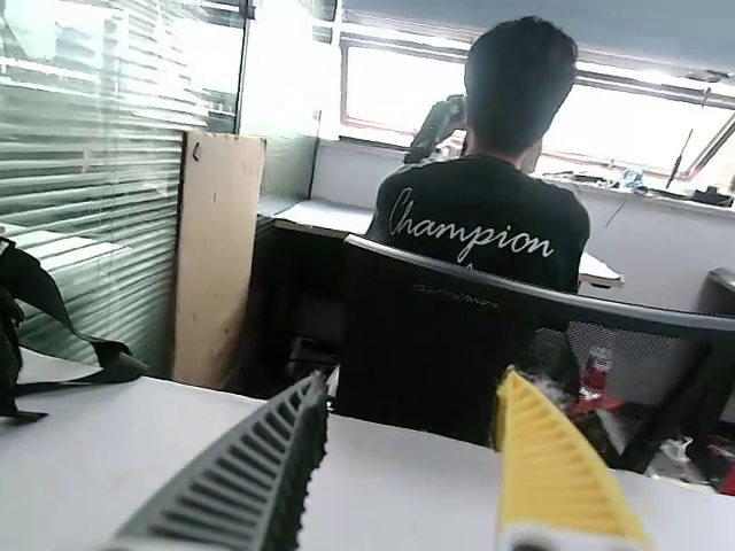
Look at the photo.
So how far away from us is the spot at pixel [490, 101] in this picture?
[A] 362.1cm [B] 49.8cm [C] 96.4cm [D] 186.8cm
C

How far away from the viewer does the spot at pixel [136, 342] sit?
[A] 55.0cm [B] 106.7cm [C] 28.4cm [D] 14.6cm
B

Which of these is closer to the viewer: the spot at pixel [510, 108] or the spot at pixel [232, 343]?
[A] the spot at pixel [232, 343] [B] the spot at pixel [510, 108]
B

Where along the depth axis is the spot at pixel [445, 85], counting from the camera?
[A] 142.5cm [B] 252.0cm
B

Looking at this photo, would you say the spot at pixel [299, 273] is nearer to the camera than the spot at pixel [637, 349]?
[A] No [B] Yes
A

Can you measure the spot at pixel [637, 349] to the spot at pixel [445, 85]?
[A] 132.1cm [B] 361.6cm [C] 79.8cm [D] 218.6cm
D

Estimate how far the spot at pixel [299, 273] lies from the spot at pixel [490, 101] in the physical scene.
[A] 33.5cm [B] 130.3cm [C] 66.1cm
B

